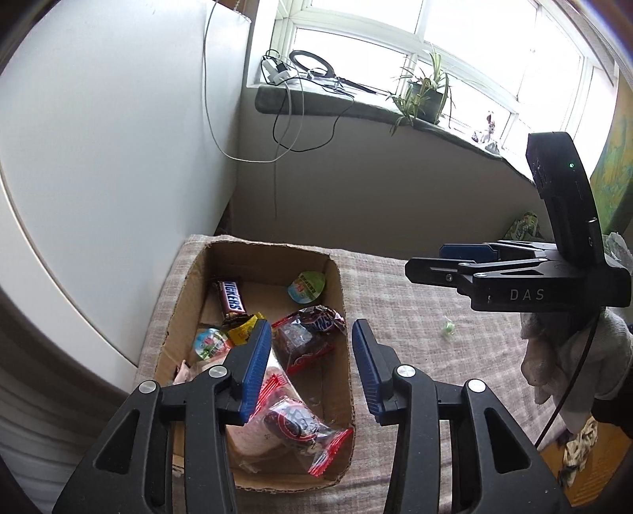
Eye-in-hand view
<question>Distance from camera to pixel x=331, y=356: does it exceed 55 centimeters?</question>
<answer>Nope.</answer>
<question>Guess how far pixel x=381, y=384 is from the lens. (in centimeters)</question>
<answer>Depth: 7.3 centimeters.</answer>
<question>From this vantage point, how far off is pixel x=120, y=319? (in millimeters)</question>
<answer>Estimated at 200 millimeters.</answer>
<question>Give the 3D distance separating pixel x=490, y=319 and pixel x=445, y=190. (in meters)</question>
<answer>My estimate is 0.520 meters.</answer>
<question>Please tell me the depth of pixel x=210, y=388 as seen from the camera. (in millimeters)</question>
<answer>It's 68 millimeters away.</answer>
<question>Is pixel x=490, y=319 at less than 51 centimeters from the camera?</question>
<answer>Yep.</answer>
